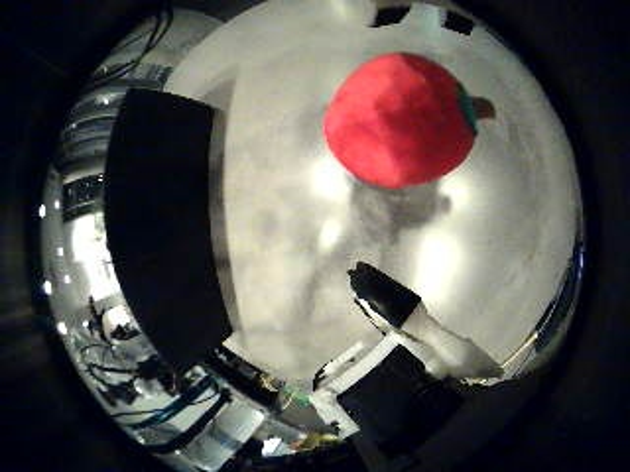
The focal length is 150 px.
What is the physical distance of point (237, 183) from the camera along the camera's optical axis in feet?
0.513

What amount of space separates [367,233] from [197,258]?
213 mm

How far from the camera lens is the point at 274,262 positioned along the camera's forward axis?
0.157m

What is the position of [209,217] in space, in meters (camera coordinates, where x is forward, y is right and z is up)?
(0.186, -0.148, 0.022)

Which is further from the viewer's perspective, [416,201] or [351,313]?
[351,313]

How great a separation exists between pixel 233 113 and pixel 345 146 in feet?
0.577

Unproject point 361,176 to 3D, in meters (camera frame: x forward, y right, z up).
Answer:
(0.082, 0.029, 0.034)

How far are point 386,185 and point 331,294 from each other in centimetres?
11.0

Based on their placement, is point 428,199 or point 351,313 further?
point 351,313

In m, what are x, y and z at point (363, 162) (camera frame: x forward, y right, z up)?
(0.070, 0.026, 0.037)

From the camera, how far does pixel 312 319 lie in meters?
0.154

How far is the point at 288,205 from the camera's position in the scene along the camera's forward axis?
13.7 cm

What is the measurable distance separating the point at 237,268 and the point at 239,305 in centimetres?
7.0

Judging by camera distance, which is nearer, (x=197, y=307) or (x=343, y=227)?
(x=343, y=227)

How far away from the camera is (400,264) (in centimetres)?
11.0

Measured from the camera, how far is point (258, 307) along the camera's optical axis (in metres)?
0.184

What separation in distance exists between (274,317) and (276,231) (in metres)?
0.119

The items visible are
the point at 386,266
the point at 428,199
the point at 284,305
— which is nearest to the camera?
the point at 428,199

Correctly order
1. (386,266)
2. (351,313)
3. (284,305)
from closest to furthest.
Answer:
(386,266), (351,313), (284,305)

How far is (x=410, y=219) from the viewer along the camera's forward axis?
0.333 feet

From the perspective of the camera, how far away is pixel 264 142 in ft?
0.438

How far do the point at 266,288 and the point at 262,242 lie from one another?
5.8cm

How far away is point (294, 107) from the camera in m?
0.115
